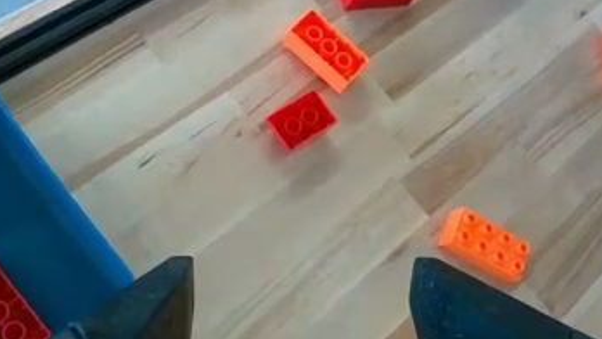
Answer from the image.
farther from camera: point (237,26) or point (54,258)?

point (237,26)

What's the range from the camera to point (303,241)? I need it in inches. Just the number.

16.5

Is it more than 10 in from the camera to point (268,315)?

yes

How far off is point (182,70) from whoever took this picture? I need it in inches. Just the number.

17.1

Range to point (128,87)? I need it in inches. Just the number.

16.5

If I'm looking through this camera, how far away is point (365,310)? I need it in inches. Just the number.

16.4

